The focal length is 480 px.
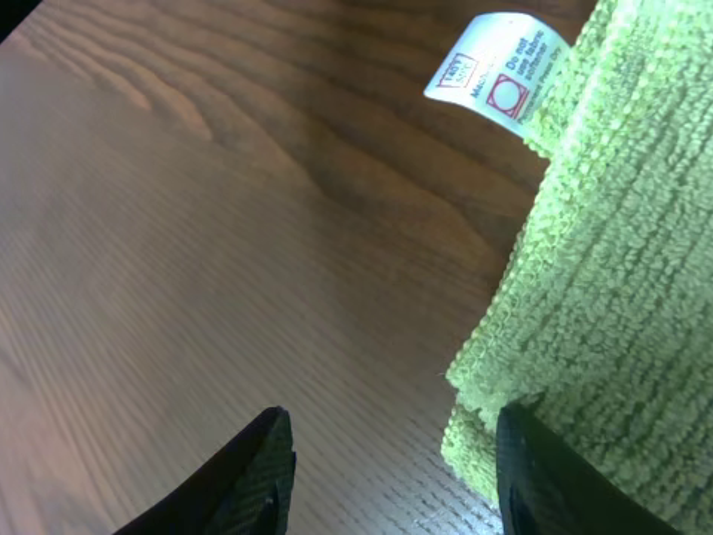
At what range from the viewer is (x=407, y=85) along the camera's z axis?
15.9cm

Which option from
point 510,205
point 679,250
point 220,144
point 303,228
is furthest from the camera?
point 220,144

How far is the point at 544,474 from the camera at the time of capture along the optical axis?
66 millimetres

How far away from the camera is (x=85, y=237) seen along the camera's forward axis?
0.281 meters

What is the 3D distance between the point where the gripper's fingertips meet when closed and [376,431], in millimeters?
59

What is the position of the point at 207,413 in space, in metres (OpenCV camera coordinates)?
(-0.060, 0.060, 0.201)

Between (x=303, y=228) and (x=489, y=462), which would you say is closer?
(x=489, y=462)

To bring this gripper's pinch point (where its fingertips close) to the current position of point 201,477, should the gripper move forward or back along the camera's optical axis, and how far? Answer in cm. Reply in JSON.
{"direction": "back", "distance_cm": 2.5}

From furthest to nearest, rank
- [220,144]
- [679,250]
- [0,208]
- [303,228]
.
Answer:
[0,208]
[220,144]
[303,228]
[679,250]

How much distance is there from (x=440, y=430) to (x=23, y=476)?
277 mm

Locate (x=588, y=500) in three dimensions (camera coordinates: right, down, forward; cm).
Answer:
(3.0, 3.0, 6.0)

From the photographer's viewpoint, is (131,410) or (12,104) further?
(12,104)

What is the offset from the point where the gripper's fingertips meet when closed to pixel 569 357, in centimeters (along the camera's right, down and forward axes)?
(3.8, -1.6, 0.1)

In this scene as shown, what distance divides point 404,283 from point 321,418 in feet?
0.181

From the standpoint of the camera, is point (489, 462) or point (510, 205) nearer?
point (489, 462)

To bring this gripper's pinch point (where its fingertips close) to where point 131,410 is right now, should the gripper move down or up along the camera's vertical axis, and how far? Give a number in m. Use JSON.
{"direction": "down", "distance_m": 0.033}

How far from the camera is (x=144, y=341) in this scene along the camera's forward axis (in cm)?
23.3

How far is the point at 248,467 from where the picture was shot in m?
0.074

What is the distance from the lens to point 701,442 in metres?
0.085

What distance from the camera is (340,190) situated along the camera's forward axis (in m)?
0.171

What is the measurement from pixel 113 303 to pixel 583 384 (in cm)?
23.2

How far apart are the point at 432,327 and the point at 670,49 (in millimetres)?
90

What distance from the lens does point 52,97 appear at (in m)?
0.335

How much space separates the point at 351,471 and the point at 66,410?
195mm

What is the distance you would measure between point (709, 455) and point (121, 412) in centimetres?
23.8

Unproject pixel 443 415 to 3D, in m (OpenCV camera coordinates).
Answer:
(0.025, 0.043, 0.138)

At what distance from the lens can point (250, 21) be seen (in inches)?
8.49
